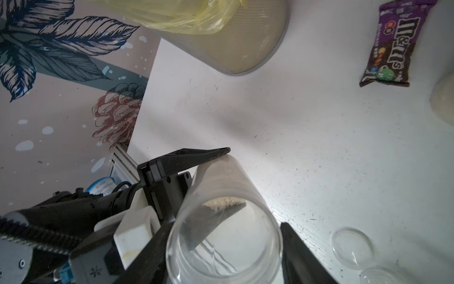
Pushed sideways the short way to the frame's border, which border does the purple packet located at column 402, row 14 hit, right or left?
right
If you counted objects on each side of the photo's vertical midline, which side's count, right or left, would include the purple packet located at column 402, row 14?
right
